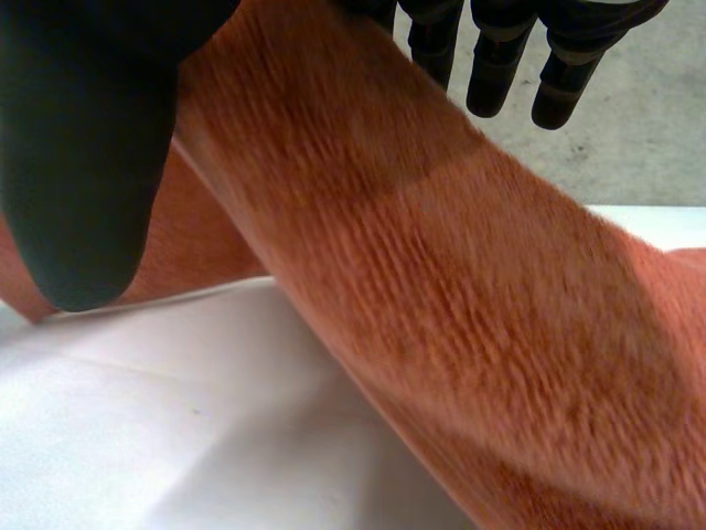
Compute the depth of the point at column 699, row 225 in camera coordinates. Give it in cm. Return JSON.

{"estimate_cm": 46}

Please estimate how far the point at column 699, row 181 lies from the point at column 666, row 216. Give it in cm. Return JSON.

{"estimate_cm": 11}

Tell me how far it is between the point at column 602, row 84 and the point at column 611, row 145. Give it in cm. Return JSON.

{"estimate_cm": 8}

